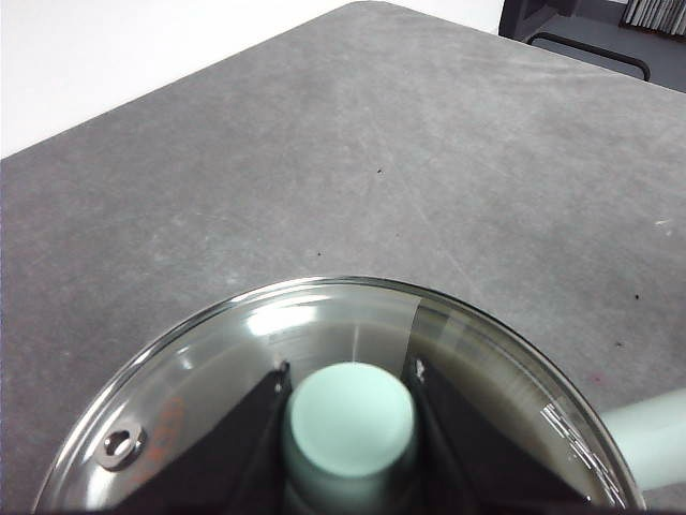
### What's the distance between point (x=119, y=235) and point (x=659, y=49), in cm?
It comes to 288.8 centimetres.

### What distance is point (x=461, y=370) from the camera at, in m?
0.166 metres from the camera.

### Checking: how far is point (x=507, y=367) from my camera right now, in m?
Estimated at 0.164 metres.

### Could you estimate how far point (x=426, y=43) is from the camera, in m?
I'd say 0.661 metres.

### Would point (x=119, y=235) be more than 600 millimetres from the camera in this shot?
Nope

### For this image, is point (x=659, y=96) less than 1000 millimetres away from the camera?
Yep

